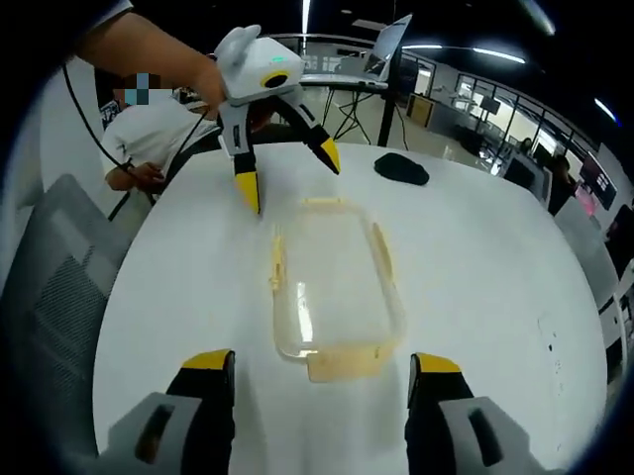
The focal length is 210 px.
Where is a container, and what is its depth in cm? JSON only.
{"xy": [338, 309], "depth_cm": 17.7}
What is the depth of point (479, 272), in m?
0.210
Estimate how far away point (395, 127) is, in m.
2.861
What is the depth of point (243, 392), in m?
0.126
